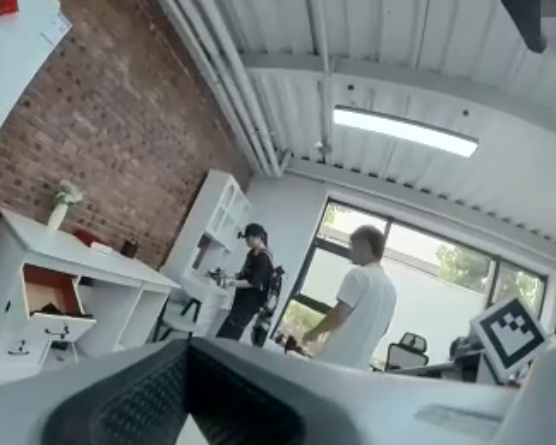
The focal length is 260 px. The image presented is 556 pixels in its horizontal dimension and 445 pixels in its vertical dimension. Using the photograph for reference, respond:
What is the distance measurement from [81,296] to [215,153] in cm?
210.3

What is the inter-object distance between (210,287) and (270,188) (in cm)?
209.5

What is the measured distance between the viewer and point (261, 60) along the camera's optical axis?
2255 millimetres

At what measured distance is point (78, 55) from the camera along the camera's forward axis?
3.497 feet

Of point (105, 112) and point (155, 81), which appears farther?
point (155, 81)

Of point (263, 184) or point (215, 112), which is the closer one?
point (215, 112)

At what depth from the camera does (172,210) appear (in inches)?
97.11

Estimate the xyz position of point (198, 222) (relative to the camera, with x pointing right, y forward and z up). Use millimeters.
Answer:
(-812, 2607, -1)

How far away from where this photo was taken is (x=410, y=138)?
7.126 feet

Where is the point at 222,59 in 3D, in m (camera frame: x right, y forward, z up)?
(-0.399, 2.023, 1.427)

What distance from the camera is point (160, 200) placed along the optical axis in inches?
88.23

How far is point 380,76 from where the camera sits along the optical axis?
1975 mm

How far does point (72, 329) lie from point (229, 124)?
109.54 inches

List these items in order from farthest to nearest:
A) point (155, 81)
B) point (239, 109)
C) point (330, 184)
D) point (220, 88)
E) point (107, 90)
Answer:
1. point (330, 184)
2. point (239, 109)
3. point (220, 88)
4. point (155, 81)
5. point (107, 90)

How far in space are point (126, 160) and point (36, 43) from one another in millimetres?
1289

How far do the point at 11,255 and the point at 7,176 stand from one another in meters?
0.53

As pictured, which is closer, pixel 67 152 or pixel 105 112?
pixel 67 152

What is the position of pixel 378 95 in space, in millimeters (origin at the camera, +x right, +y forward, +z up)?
(995, 2406, 1158)

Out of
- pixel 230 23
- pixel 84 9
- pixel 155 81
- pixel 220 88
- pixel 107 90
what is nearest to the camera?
pixel 84 9

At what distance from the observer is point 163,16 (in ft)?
5.18

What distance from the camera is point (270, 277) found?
2536 millimetres

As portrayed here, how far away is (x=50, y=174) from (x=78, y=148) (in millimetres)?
255

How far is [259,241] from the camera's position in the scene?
104.97 inches
